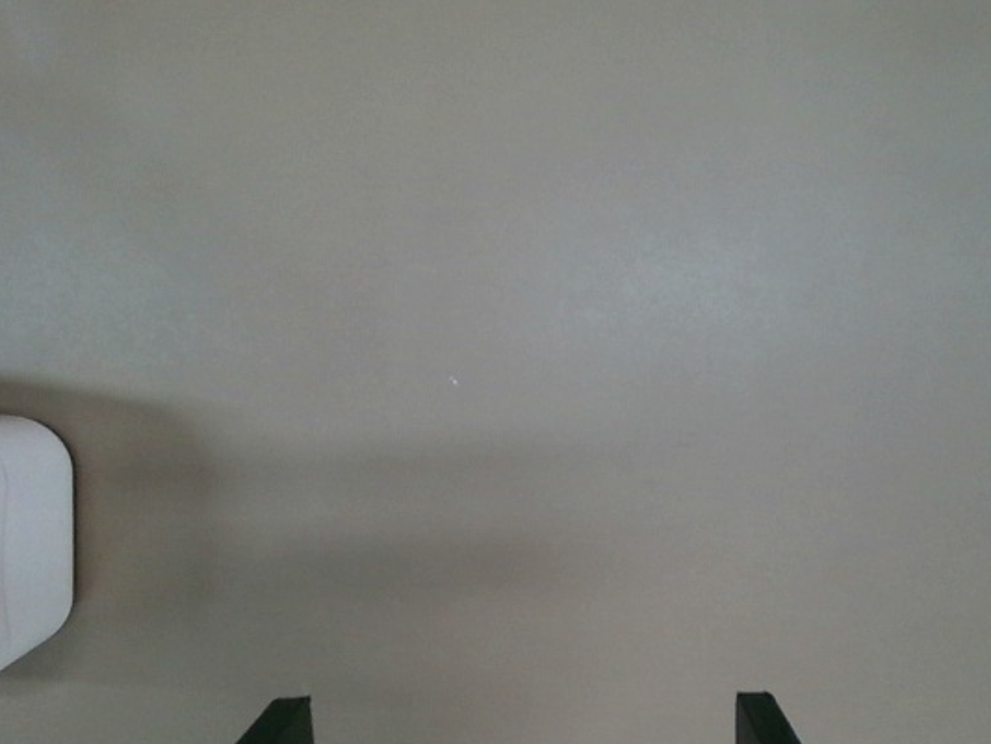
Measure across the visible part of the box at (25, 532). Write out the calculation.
True size ≈ 18.3 cm
Edges: (25, 418), (25, 654)
Size in the image = 654 - 418 = 236 px
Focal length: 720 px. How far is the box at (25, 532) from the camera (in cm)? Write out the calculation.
Distance = focal length * true size / size in the image = 720 * 18.3 / 236 = 55.8 cm
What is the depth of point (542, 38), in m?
0.565
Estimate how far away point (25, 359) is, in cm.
59.6
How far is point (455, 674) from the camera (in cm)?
63.0
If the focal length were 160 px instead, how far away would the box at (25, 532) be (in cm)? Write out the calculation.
Distance = focal length * true size / size in the image = 160 * 18.3 / 236 = 12.4 cm
